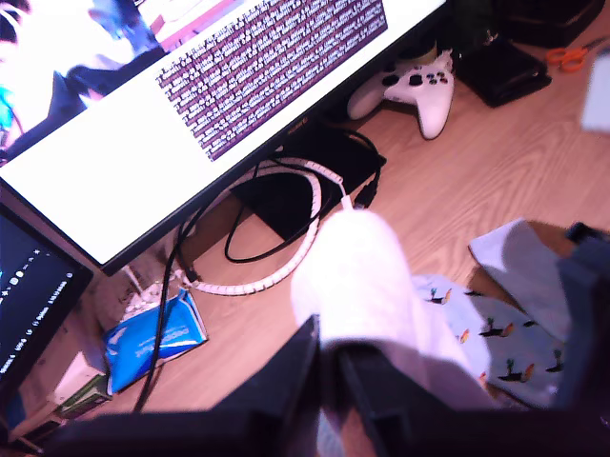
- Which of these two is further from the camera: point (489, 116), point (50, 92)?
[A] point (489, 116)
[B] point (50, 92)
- [A]
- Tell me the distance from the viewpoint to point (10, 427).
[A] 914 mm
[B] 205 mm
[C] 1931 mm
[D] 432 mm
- [D]
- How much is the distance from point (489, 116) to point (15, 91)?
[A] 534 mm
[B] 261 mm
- [A]
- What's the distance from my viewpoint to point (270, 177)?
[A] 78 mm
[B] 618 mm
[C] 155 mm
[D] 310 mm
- [B]
